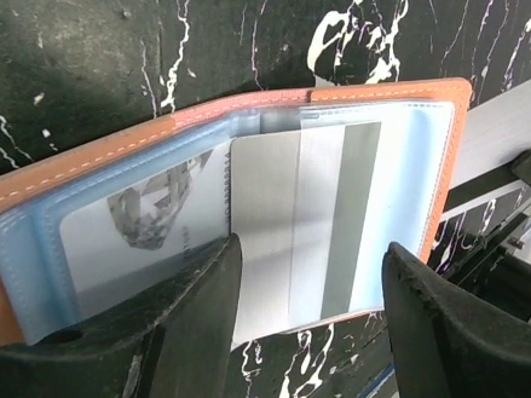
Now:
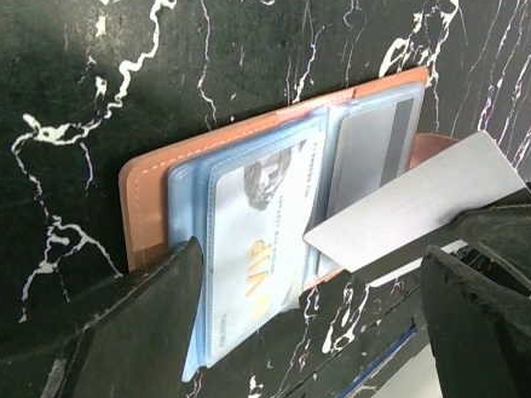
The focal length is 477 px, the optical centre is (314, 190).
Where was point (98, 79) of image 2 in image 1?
out of view
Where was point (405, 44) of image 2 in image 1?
[344, 19]
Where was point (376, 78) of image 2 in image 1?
[304, 66]
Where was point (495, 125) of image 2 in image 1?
hidden
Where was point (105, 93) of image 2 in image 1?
out of view
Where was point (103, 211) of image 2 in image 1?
out of view
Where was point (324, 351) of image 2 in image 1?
out of view
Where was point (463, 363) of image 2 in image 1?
on the gripper
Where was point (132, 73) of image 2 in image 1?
out of view
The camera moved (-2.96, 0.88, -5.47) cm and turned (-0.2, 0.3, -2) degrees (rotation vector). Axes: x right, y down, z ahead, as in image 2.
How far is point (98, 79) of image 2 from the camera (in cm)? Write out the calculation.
Match in image 1: out of view, so can't triangulate
Estimated depth ≈ 11.3 cm
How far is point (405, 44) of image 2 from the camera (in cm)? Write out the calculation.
Match in image 1: (344, 19)
Lens distortion: small
Without the rotation = (344, 19) rotated by (0.2, -0.3, 2) degrees = (348, 18)
Disparity in x = 348 - 405 = -57 px
Pixels from centre = 348 - 314 = 34 px
Depth = (focal length * move right - pixels from centre * move ahead) / disparity = (477 * (-2.96) - 34 * (-5.47)) / (-57) = (-1411.92 - (-185.98)) / (-57) = -1225.94 / (-57) = 21.5 cm
